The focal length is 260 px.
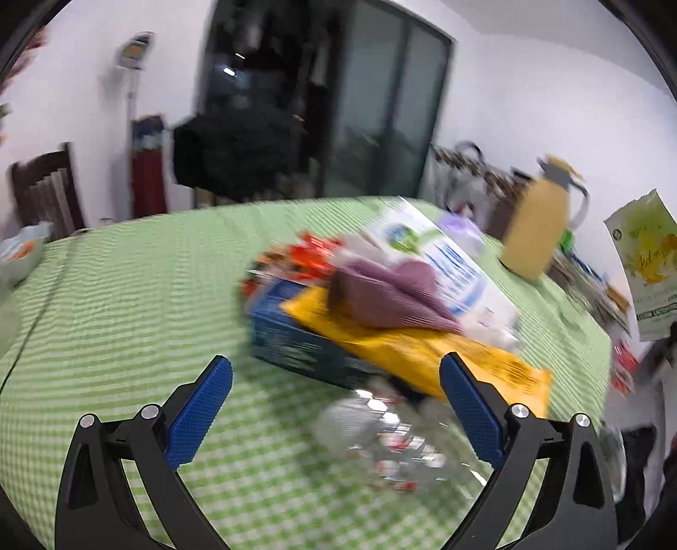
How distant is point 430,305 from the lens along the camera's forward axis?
0.593 feet

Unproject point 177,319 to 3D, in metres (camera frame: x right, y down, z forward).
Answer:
(-0.186, 0.041, 0.266)

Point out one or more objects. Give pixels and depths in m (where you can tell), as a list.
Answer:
- purple cloth [381, 296]: 0.176 m
- yellow packet [423, 351]: 0.167 m
- crushed clear plastic bottle [381, 436]
- green checked table [127, 296]: 0.273 m
- blue box [288, 339]: 0.218 m
- white pack [449, 262]: 0.262 m

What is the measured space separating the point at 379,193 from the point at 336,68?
53.06 inches

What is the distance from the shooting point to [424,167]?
8.559 feet

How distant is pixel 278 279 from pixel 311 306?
0.06 m

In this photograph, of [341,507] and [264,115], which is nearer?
[341,507]

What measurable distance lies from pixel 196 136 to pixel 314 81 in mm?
2445

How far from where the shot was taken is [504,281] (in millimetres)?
483

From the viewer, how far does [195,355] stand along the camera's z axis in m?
0.23

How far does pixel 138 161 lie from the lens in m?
1.05

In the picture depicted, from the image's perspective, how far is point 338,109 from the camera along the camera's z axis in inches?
71.13

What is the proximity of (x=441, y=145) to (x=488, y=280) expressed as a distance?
288.2 cm

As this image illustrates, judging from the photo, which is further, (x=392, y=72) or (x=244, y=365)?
(x=392, y=72)

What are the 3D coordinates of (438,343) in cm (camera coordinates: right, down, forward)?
(7.4, 4.2, 17.3)

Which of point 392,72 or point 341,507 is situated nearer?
point 341,507

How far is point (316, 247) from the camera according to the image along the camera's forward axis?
344 millimetres

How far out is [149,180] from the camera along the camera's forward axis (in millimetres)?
1134
